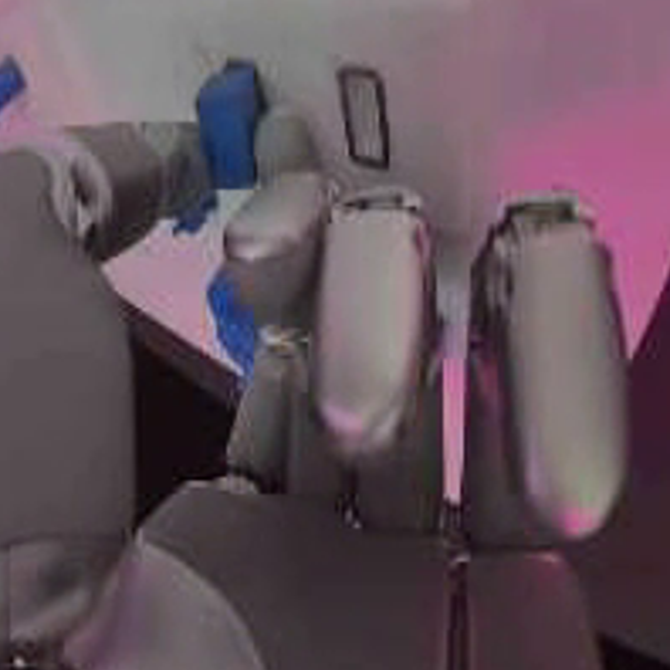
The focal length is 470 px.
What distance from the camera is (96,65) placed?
6.01 inches

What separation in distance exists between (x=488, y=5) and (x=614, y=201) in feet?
0.15

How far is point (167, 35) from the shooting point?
12.3 cm

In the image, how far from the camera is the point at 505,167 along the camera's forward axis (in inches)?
4.16

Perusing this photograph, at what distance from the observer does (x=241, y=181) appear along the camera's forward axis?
120 mm

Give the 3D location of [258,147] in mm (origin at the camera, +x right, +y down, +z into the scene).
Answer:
(-19, -38, 113)

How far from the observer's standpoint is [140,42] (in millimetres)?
132

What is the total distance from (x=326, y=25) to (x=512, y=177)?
5.3 centimetres

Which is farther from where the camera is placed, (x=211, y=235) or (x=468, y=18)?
(x=211, y=235)

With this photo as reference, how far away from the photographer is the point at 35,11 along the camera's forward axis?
147 mm

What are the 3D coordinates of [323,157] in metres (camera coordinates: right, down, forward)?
(-0.002, -0.039, 0.124)

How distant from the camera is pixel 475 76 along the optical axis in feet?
0.30

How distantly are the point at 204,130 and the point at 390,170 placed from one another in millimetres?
50

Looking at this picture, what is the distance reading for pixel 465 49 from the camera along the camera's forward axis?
0.09 metres

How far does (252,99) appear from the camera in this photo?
0.11 m

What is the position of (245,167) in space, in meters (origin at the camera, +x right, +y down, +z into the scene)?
(-0.023, -0.036, 0.118)

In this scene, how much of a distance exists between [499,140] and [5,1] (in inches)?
8.57

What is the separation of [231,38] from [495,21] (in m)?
0.07

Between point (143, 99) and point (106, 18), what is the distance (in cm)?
2.9
